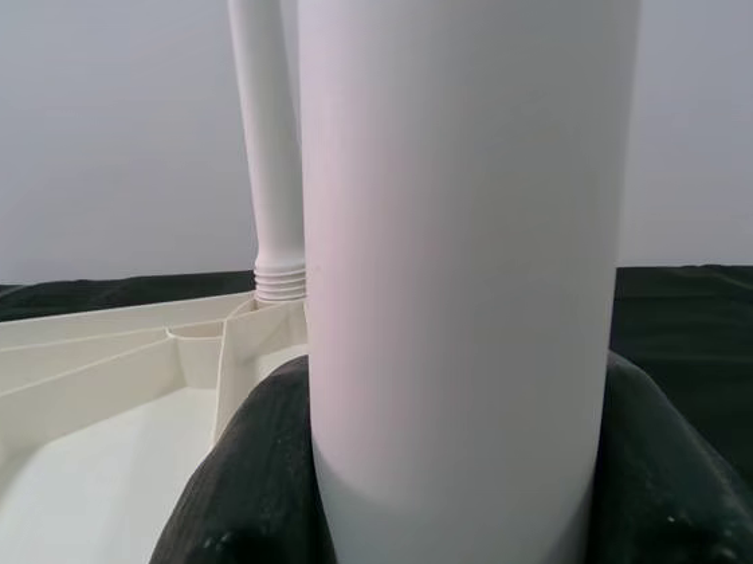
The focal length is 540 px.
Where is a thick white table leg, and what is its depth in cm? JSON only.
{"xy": [463, 121], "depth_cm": 5.4}
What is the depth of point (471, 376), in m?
0.056
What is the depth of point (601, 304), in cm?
6.2
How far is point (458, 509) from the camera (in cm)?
5.8
